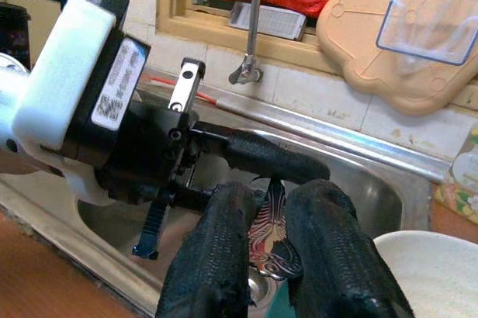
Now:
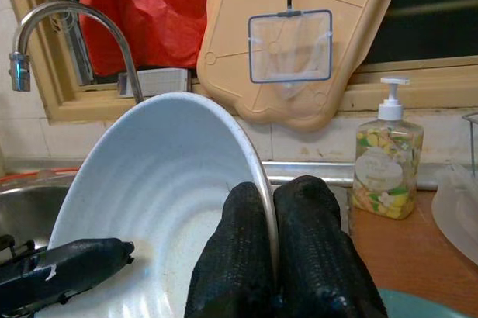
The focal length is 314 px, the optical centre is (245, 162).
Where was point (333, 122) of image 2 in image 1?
[439, 113]
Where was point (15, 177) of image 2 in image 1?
hidden
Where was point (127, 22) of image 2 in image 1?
out of view
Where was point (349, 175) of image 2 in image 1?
[435, 170]
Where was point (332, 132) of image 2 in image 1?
[434, 122]
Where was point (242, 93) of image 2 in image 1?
[356, 55]
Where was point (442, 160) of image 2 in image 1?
out of view
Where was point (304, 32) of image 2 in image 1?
[454, 8]
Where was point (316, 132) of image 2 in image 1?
[417, 117]
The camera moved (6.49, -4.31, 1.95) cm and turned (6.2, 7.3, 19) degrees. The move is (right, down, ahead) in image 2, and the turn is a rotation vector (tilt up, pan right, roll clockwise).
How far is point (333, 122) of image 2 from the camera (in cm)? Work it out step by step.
Match in image 1: (439, 113)
Lens distortion: small
Corrected for the turn = (439, 113) rotated by (-6.2, -7.3, -19) degrees = (367, 100)
Shift in x = 367 - 333 = 34 px
Pixels from centre = 367 - 245 = 122 px
Depth = (focal length * move right - pixels from centre * move ahead) / shift = (314 * 6.49 - 122 * 1.95) / 34 = (2037.86 - 237.9) / 34 = 1799.96 / 34 = 52.9 cm
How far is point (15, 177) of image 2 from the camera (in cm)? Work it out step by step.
Match in image 1: hidden, so can't triangulate
Estimated depth: about 70.1 cm
